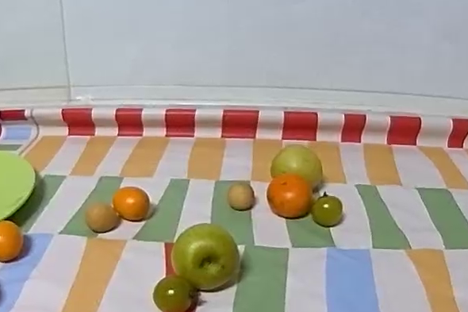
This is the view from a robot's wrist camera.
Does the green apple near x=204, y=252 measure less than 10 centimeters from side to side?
yes
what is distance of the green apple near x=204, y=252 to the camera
34.5 centimeters
